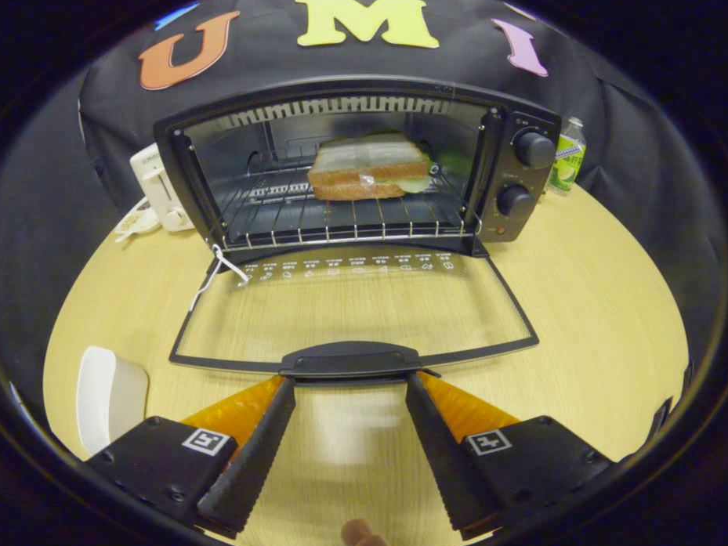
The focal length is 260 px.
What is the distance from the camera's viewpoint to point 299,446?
129 mm

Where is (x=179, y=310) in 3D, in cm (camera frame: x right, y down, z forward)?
(-18.7, 4.1, 20.9)

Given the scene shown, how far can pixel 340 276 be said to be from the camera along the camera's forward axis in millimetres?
239

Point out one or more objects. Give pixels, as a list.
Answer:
- worktop (590, 306)
- door handle (351, 359)

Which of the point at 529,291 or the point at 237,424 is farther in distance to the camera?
the point at 529,291

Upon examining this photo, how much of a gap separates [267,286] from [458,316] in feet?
0.58

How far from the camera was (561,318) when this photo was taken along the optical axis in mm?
203

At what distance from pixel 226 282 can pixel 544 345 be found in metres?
0.31

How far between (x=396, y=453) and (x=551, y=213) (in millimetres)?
464

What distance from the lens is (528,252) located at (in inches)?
10.70

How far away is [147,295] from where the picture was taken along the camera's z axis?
221mm

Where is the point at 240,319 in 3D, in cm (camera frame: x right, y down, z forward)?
(-10.8, 4.6, 20.4)

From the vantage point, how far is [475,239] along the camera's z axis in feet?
0.72

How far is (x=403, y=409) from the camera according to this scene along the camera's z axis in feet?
0.50

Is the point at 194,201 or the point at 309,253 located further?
the point at 309,253

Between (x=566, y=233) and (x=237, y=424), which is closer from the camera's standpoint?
(x=237, y=424)

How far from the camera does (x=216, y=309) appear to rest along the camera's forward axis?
210mm

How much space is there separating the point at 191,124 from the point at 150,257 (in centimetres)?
25.3
